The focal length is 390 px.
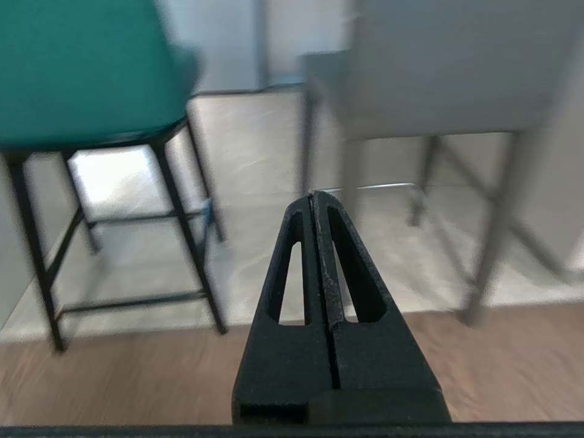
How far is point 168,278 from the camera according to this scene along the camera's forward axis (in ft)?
3.87

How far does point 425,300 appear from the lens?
1111 millimetres

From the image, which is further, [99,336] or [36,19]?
[99,336]

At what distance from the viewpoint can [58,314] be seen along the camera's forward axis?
91.4 cm

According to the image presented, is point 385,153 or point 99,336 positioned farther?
point 385,153

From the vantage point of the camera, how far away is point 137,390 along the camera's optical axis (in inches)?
35.16

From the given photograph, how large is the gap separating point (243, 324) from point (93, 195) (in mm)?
899

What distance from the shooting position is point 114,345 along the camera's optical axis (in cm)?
98.7

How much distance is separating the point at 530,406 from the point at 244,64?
2.14m

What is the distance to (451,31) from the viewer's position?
0.60 m

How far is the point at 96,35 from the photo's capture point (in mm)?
543

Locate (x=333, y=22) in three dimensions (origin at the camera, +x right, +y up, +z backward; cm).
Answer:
(25.0, 118.4, -235.5)

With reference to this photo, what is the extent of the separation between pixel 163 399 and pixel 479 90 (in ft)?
2.94

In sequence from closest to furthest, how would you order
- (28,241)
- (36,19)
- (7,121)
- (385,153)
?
(36,19) < (7,121) < (28,241) < (385,153)

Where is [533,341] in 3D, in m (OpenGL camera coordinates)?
(0.615, -0.312, -1.005)

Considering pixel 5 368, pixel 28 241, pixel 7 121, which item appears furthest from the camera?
pixel 5 368

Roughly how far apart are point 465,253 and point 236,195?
2.766 ft

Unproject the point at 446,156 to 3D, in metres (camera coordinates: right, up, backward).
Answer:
(0.703, 0.286, -1.793)

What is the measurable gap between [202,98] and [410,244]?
1665 millimetres

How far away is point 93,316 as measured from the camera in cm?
105.9

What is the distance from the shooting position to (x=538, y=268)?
3.973 feet

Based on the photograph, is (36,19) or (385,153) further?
(385,153)

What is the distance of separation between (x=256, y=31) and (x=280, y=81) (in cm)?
38.5
